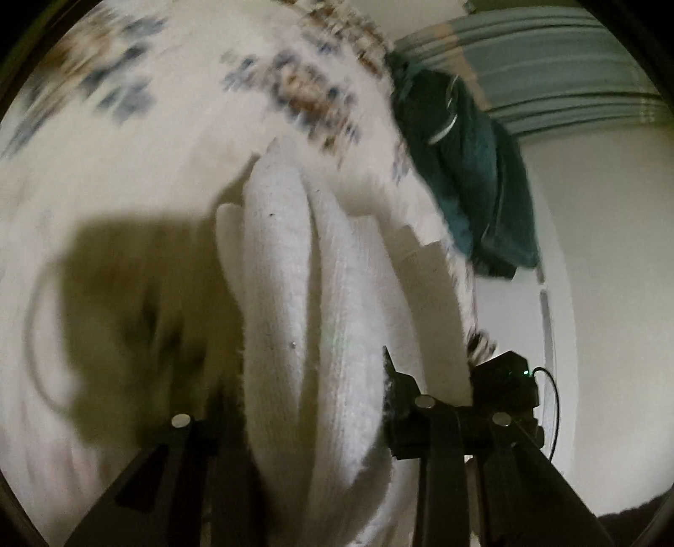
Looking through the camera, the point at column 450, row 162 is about five hundred forty-six millimetres away.
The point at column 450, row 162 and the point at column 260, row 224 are six hundred five millimetres apart.
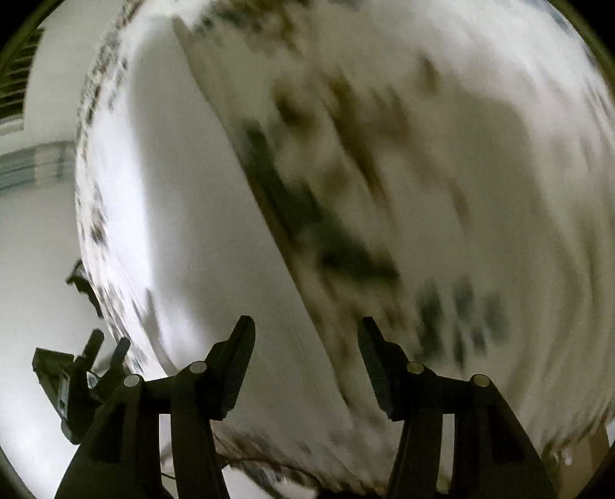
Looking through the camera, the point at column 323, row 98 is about one hundred fifteen millimetres away.
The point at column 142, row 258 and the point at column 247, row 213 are two hundred five millimetres apart.
